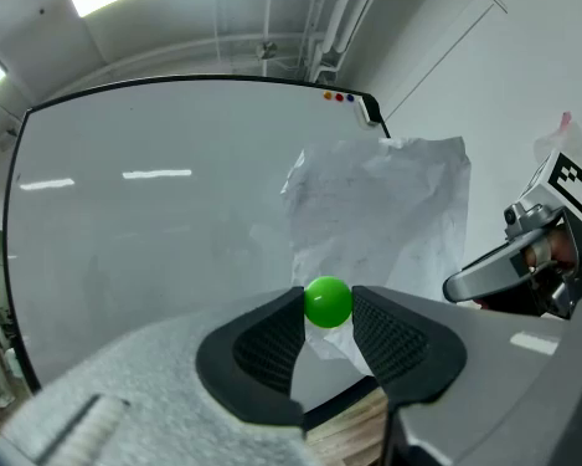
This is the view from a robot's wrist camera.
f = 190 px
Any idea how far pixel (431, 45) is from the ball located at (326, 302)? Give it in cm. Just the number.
185.6
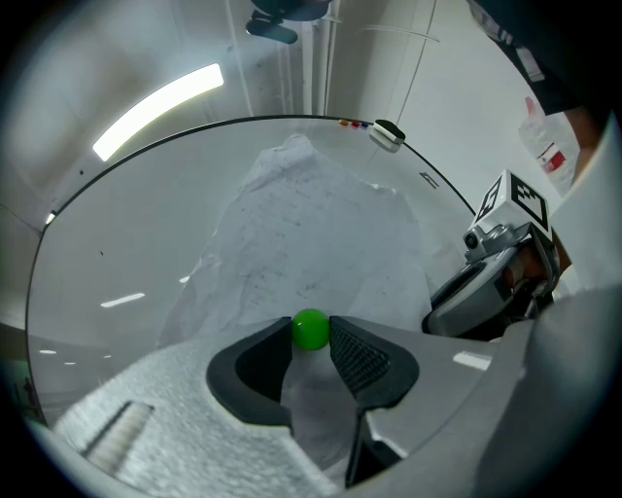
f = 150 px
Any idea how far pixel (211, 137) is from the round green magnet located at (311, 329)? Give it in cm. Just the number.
35.7
